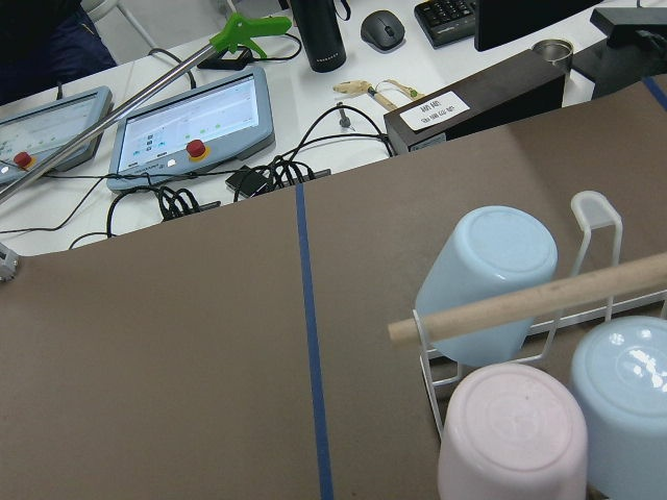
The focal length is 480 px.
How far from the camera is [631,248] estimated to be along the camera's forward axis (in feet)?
1.36

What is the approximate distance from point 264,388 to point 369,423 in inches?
3.97

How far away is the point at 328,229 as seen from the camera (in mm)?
519

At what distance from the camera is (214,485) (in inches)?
15.20

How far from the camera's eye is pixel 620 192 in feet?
1.49

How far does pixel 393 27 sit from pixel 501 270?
74.5 cm

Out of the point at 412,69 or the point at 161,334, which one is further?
the point at 412,69

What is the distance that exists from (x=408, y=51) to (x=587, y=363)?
0.77m

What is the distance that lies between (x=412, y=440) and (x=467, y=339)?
0.394ft

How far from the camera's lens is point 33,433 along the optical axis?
18.11 inches

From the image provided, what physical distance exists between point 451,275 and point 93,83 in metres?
1.13

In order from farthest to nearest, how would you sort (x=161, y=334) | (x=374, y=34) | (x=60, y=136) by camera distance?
(x=60, y=136) > (x=374, y=34) > (x=161, y=334)

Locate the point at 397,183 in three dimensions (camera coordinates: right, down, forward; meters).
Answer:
(0.069, -0.071, 0.533)

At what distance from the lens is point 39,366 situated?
1.670 feet

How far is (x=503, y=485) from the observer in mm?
196

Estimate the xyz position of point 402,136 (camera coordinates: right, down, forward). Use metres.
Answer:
(0.089, -0.146, 0.633)

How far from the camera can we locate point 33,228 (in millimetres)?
839

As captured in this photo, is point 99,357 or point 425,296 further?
point 99,357

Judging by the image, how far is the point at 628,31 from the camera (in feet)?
2.17

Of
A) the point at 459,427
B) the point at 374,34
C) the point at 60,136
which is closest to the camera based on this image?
the point at 459,427

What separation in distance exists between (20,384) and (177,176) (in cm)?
39.1

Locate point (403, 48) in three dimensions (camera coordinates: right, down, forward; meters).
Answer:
(0.125, -0.364, 0.876)

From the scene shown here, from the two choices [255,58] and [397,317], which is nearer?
[397,317]
